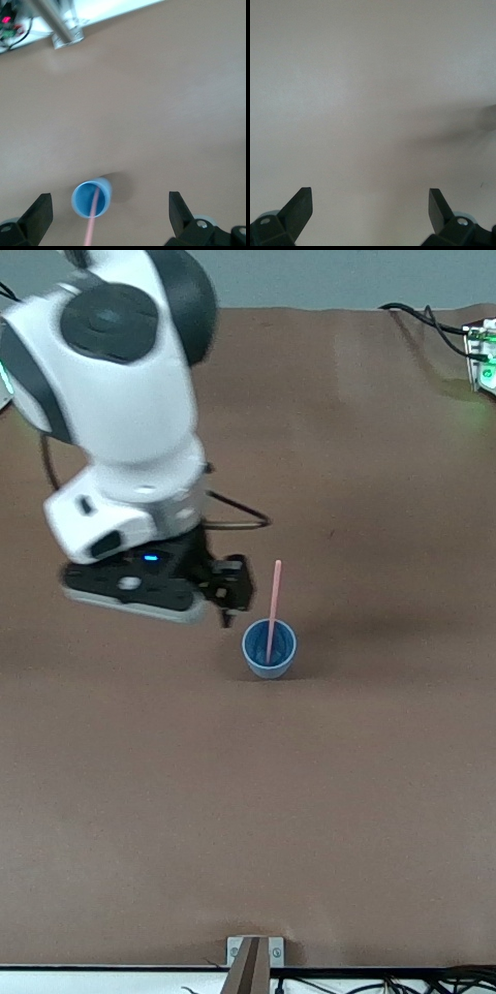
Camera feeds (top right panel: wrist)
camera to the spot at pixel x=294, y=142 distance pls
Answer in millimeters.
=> 633
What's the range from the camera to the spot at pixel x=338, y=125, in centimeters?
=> 62.3
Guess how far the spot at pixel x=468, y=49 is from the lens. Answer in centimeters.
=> 58.5
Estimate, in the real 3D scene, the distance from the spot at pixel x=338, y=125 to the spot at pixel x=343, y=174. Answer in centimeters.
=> 15.8
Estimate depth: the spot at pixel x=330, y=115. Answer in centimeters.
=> 62.0
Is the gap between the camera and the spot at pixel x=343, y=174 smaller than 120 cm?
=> Yes
